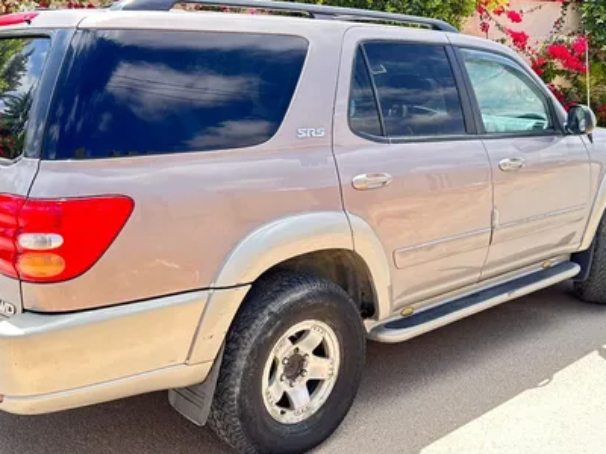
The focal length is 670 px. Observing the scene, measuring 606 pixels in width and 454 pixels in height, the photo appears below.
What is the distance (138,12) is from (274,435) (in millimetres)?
1803

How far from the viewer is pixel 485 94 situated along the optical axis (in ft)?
12.7

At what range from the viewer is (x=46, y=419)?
3.33 metres

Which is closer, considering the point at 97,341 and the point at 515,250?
the point at 97,341

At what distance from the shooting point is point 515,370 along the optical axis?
388 cm

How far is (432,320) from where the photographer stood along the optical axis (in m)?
3.47

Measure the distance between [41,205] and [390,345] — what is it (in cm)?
257

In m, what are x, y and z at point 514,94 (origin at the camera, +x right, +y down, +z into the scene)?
(1.32, -0.83, 4.08)

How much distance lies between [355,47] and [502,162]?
3.72ft

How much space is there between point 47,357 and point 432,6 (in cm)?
669

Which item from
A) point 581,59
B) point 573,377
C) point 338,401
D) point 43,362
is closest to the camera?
point 43,362

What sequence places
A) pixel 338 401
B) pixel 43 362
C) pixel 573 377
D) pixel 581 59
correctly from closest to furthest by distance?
1. pixel 43 362
2. pixel 338 401
3. pixel 573 377
4. pixel 581 59

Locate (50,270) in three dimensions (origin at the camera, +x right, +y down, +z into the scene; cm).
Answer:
(-85, 14, 229)

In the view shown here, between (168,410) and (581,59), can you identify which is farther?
(581,59)

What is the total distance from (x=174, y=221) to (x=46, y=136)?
526 millimetres

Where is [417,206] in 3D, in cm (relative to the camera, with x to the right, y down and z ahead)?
(56, -10, 324)

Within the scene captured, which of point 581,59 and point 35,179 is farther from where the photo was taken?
point 581,59

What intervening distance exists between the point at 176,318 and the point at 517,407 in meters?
1.93

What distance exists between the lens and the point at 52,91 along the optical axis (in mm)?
2355

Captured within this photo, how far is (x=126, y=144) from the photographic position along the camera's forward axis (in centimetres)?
241

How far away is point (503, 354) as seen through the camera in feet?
13.4

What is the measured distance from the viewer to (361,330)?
308cm

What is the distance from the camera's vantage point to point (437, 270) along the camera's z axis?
136 inches
